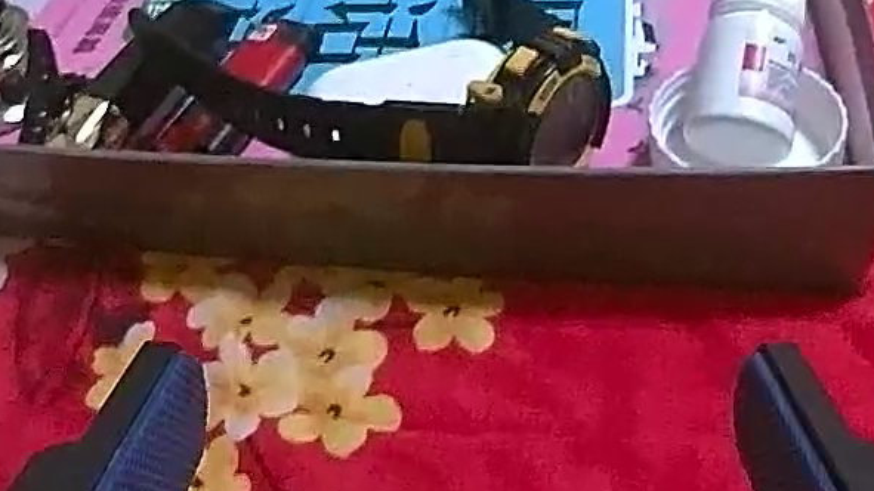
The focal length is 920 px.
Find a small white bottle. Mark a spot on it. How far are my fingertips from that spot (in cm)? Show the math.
Where the fingertips would meet: at (483, 367), depth ~ 12.9 cm
Small white bottle: at (753, 52), depth ~ 20.8 cm
Forward = object depth - fingertip depth = 20.8 - 12.9 = 7.9 cm
Right of the fingertips ~ 6.4 cm
Down from the fingertips ~ -5.1 cm
Straight-line distance = sqrt(forward**2 + right**2 + down**2) = sqrt(7.9**2 + 6.4**2 + (-5.1)**2) = 11.4 cm
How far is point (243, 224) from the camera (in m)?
0.221
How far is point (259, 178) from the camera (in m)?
0.208
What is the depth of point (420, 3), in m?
0.301
